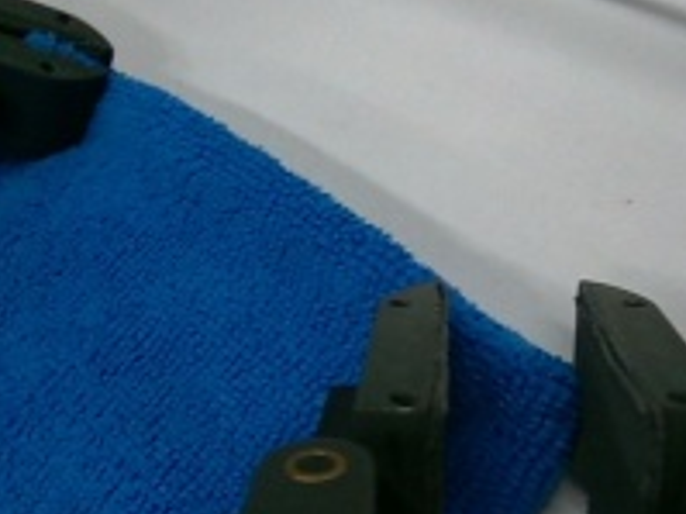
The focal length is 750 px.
nearest to cam (the point at (473,443)|the point at (70,98)):
the point at (473,443)
lens-to-point at (556,381) distance:
90 mm
the point at (436,319) depth value:
89 mm
real distance the point at (473,443) to the point at (494,201):
54 mm
Distance (the point at (367,436), the point at (287,467)):
8 mm
